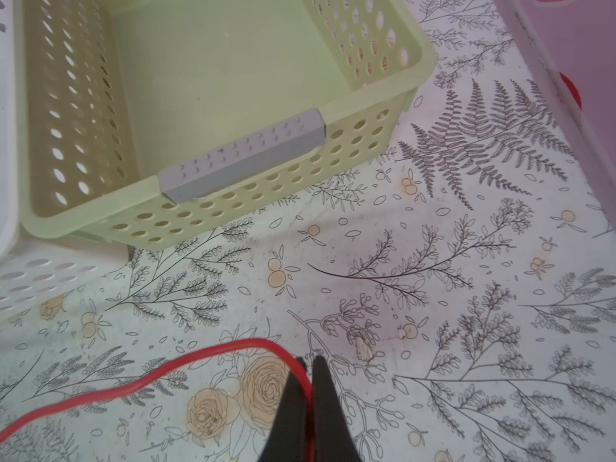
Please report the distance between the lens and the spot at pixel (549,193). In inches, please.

7 in

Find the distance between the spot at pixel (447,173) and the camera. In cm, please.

19 cm

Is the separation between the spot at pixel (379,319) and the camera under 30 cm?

yep

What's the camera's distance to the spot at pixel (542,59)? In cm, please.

26 cm

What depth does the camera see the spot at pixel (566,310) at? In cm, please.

16 cm

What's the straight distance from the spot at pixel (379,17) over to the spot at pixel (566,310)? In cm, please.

21 cm

